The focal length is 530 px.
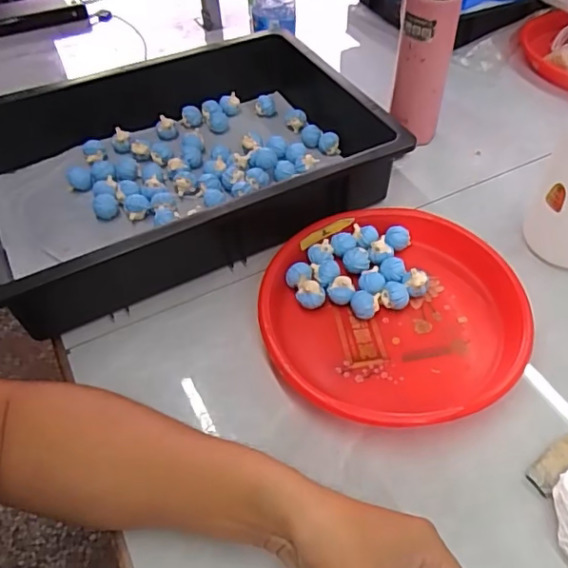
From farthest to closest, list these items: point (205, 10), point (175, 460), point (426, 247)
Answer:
point (205, 10) → point (426, 247) → point (175, 460)

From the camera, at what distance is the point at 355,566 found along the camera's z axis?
32.4cm

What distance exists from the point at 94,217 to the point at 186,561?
0.39m

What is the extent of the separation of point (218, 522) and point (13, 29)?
35.58 inches

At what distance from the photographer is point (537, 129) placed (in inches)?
27.40

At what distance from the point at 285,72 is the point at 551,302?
1.501ft

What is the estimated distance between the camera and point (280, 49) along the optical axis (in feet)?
2.34

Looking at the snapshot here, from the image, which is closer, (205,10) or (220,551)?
(220,551)

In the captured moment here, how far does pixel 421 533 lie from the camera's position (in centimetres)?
34.1

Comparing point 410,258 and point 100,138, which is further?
point 100,138

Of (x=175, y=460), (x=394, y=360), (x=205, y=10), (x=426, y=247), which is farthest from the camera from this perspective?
(x=205, y=10)

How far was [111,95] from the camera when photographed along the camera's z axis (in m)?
0.68

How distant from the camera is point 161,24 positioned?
0.94 m

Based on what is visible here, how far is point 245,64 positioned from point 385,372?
469mm

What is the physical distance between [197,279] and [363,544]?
32.4cm

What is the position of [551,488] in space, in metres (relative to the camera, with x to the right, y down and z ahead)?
(0.212, 0.161, 0.410)

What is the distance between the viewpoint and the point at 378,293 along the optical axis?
52.4 cm

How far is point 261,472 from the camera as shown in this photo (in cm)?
36.0

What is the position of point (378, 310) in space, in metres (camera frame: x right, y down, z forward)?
(0.095, 0.026, 0.530)

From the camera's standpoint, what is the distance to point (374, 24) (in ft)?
2.96

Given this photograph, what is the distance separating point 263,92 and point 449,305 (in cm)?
41.3

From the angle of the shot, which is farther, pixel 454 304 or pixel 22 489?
pixel 454 304

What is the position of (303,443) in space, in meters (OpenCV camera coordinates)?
(0.017, 0.136, 0.459)
